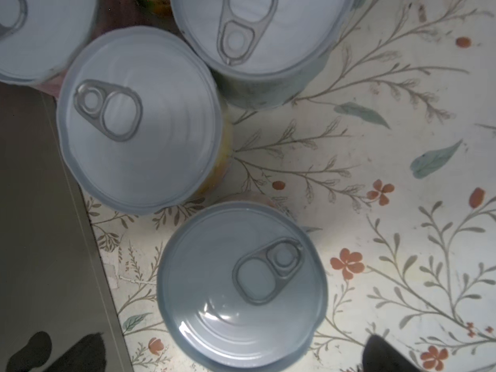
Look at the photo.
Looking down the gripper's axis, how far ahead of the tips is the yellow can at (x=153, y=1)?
0.125 meters

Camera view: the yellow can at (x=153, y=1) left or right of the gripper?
Left

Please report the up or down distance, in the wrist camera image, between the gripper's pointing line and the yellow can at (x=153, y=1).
Up: 0.114 meters

